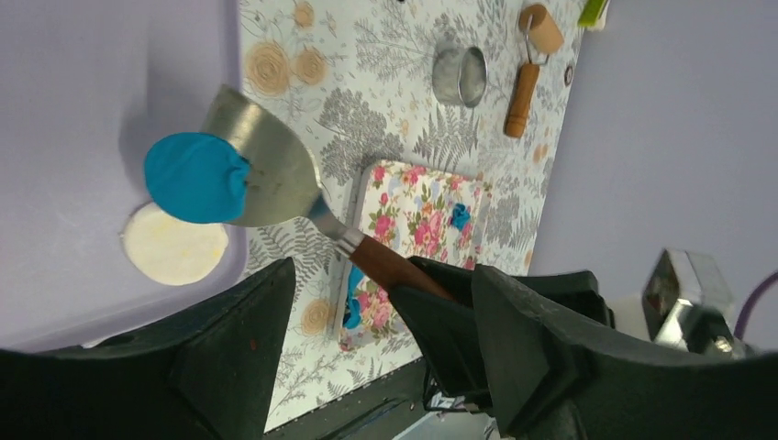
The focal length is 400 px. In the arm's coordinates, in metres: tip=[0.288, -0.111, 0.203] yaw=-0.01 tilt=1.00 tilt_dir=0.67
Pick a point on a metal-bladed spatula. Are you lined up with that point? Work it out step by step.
Metal-bladed spatula: pixel (284, 197)
Where the gripper would land, going straight down: (204, 207)
Error right in the picture ≈ 0.041 m
Error up in the picture ≈ 0.002 m
Picture right, in the arm's axes = (cos(yaw), sin(yaw)) = (cos(-0.01), sin(-0.01)) = (1.000, -0.010)
Picture up, in the arm's axes = (-sin(yaw), cos(yaw)) = (0.010, 1.000)
Move = error right · picture right + error up · picture up = 0.041 · (1.000, -0.010) + 0.002 · (0.010, 1.000) = (0.041, 0.002) m
Goal = tip + move = (0.288, -0.111) + (0.041, 0.002) = (0.329, -0.109) m
Distance to move = √(0.041² + 0.002²) = 0.041 m
Lined up (within 0.02 m)? 0.041 ≥ 0.02, so no
